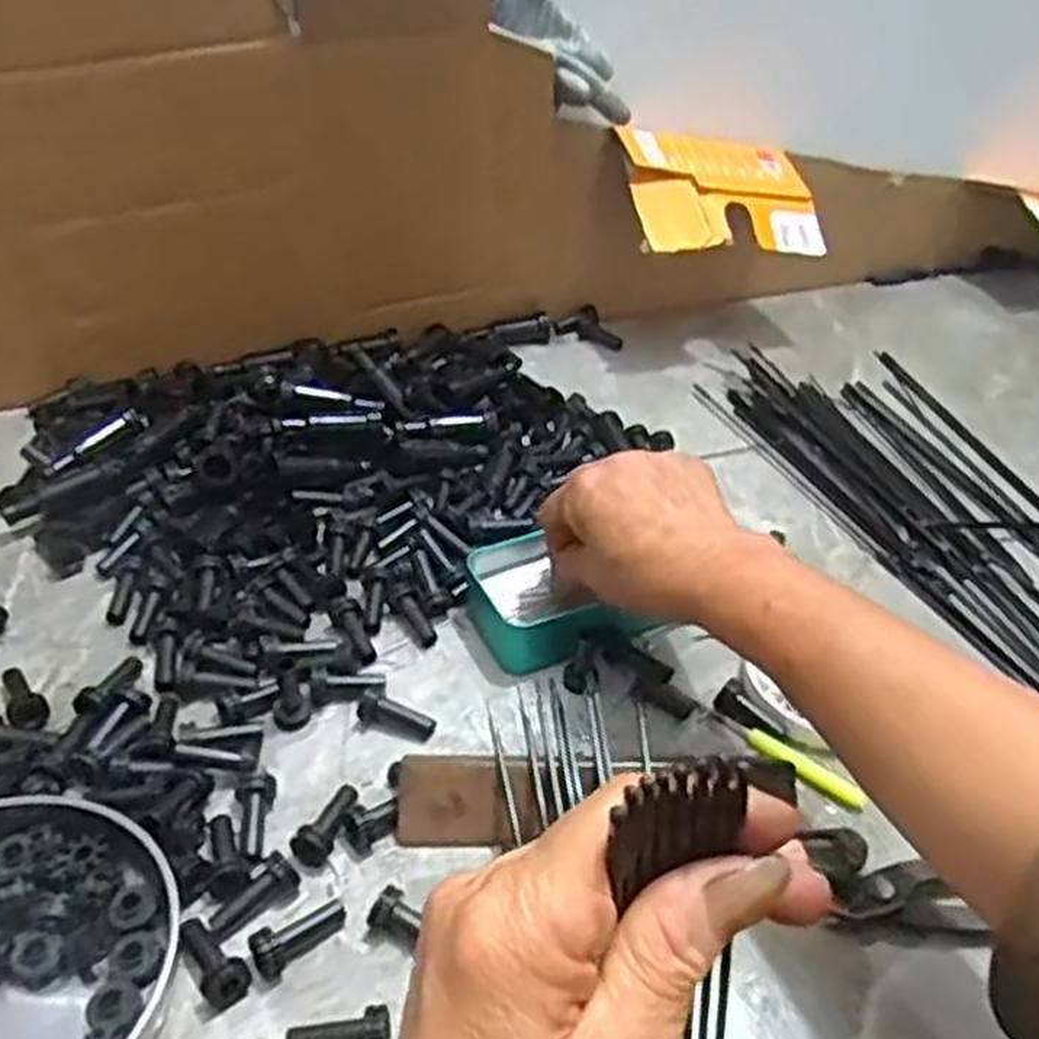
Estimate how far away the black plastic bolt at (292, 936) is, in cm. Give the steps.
Edge pixels: (254, 964), (343, 904)
Physical size ≈ 4.3 cm
Size in the image = sqrt((343 - 254)^2 + (964 - 904)^2) = 107 px
Focal length ≈ 990 px
Distance from the camera = focal length * physical size / size in the image = 990 * 4.3 / 107 = 39.8 cm
